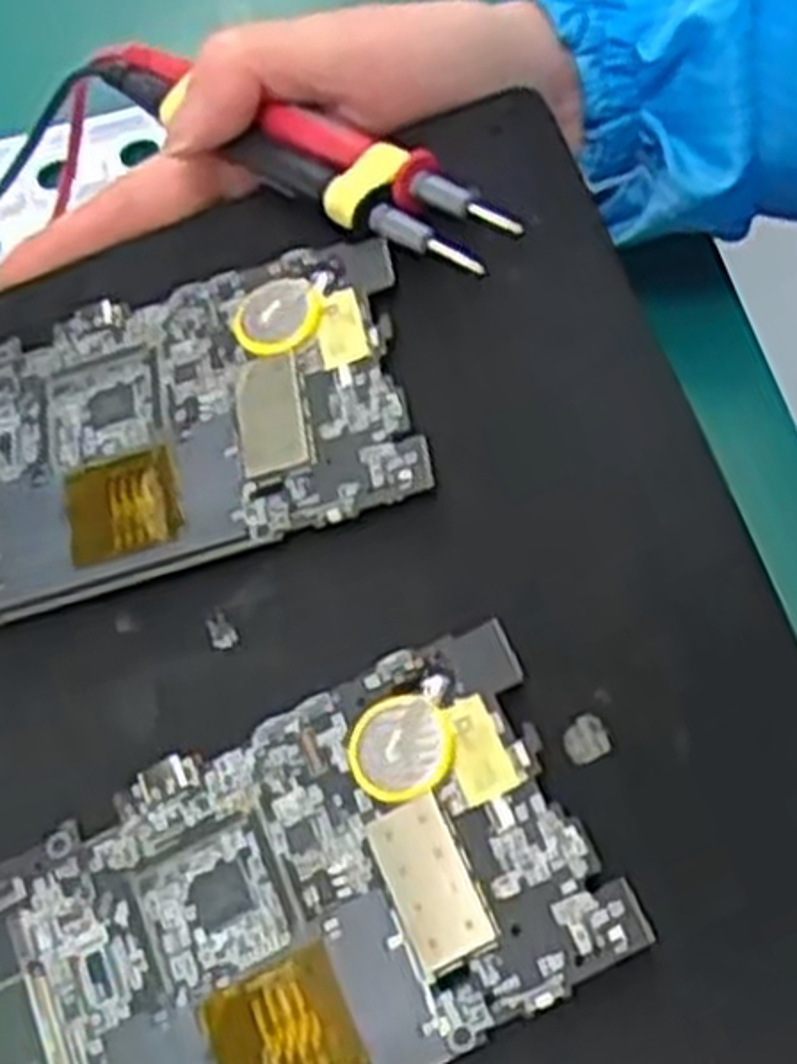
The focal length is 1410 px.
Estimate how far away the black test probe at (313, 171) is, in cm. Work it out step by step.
Endpoints: (100, 72), (521, 233)
Actual span ≈ 10.9 cm
Span in pixels = sqrt((521 - 100)^2 + (233 - 72)^2) = 451 px
Distance from the camera = focal length * actual span / span in pixels = 1410 * 10.9 / 451 = 34.1 cm
